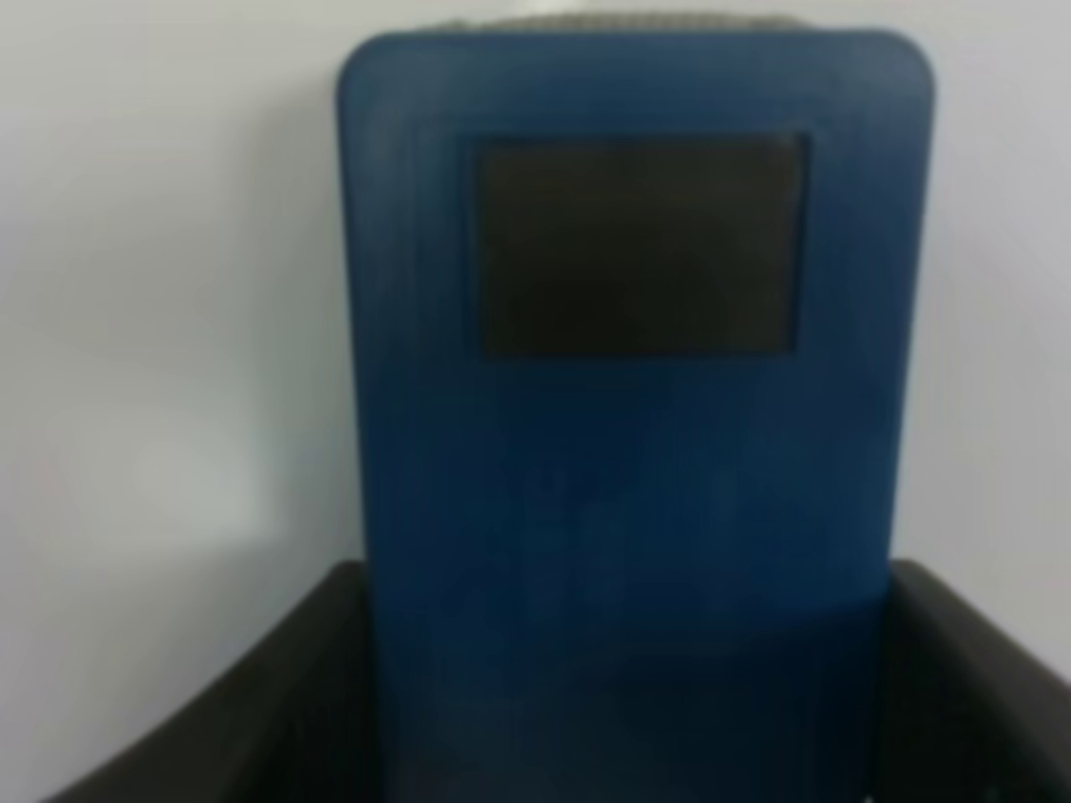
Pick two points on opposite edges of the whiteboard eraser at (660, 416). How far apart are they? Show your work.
Actual size ~ 5.2 cm
Endpoints: (358, 416), (902, 416)
Apparent size = 902 - 358 = 544 px
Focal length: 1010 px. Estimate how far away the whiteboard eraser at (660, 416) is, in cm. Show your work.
Distance = focal length * actual size / apparent size = 1010 * 5.2 / 544 = 9.7 cm
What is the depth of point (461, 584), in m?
0.101
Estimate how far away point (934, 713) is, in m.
0.093
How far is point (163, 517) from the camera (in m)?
0.131
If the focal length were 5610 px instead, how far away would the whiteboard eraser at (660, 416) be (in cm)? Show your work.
Distance = focal length * actual size / apparent size = 5610 * 5.2 / 544 = 53.6 cm
